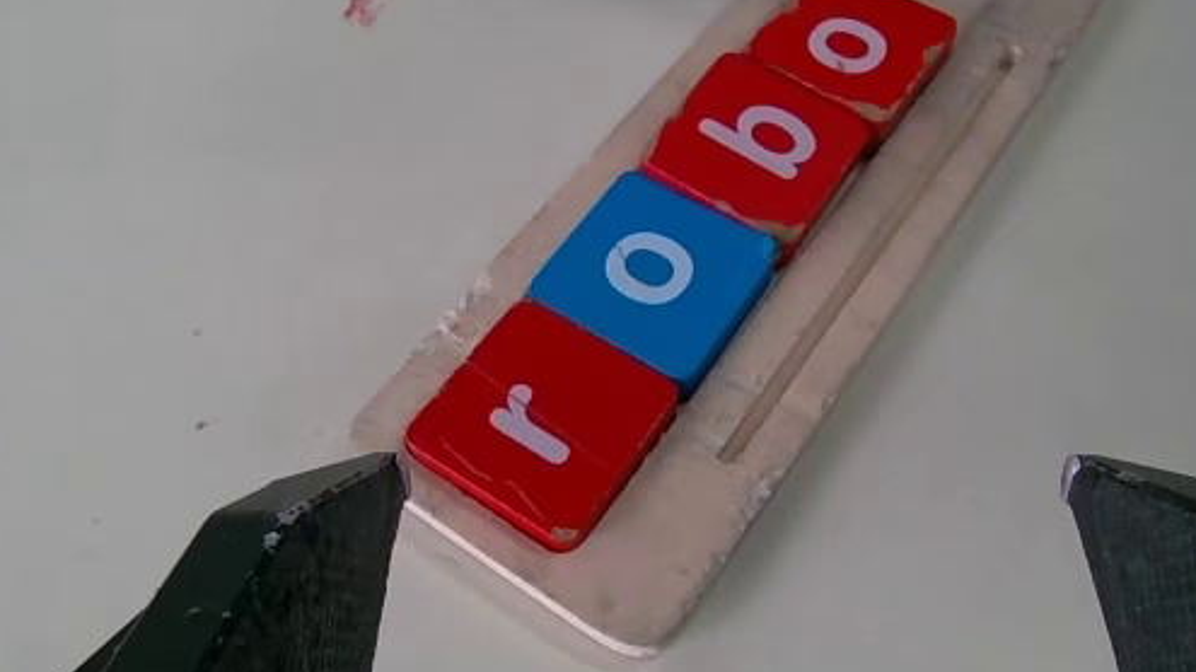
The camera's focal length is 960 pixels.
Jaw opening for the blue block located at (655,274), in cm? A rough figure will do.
3 cm
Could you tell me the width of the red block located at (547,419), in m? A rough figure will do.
I'd estimate 0.03 m.
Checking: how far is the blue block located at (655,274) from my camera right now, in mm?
The camera is 159 mm from the blue block located at (655,274).
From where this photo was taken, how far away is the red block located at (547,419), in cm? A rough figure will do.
15 cm or so.
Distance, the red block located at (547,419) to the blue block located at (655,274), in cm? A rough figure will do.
Estimated: 3 cm.
